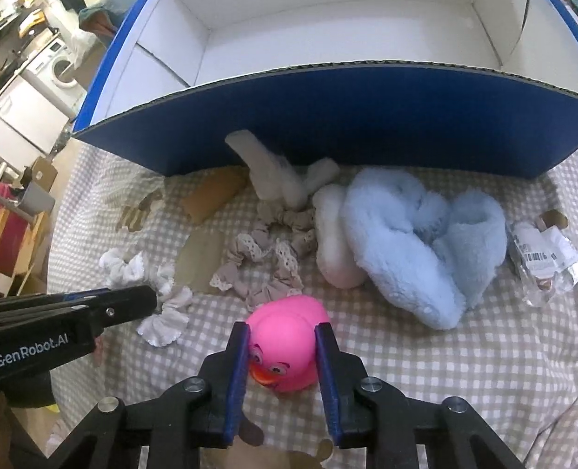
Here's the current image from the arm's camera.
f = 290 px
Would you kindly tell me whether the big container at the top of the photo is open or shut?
It is open.
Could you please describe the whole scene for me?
A black gripper is reaching over a table covered with a checked cloth, with its fingers around a bright pink rubber duck. Various small items lie nearby, including a fluffy light blue object and a ruffled greyish-pink band, and a blue box with a white interior stands behind them. Part of a cluttered room can be seen in the upper left.
What is the depth value of the point near (415,243)?
Around 0.118m.
What's the depth to the spot at pixel (145,189)?
Around 0.248m.
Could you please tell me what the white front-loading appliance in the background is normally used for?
It looks like a washing machine, which is normally used for washing clothes.
